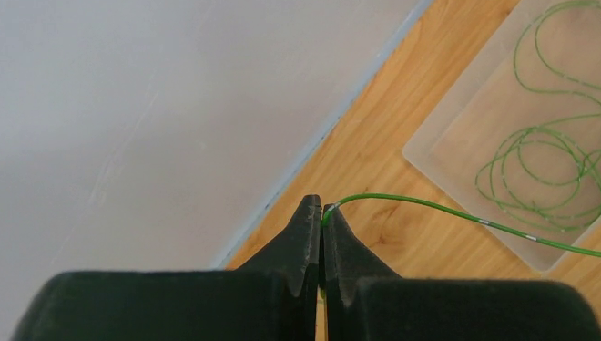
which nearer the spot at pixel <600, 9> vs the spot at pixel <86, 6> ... the spot at pixel <86, 6>
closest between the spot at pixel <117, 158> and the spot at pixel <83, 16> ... the spot at pixel <83, 16>
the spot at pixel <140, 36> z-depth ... 32.8 centimetres
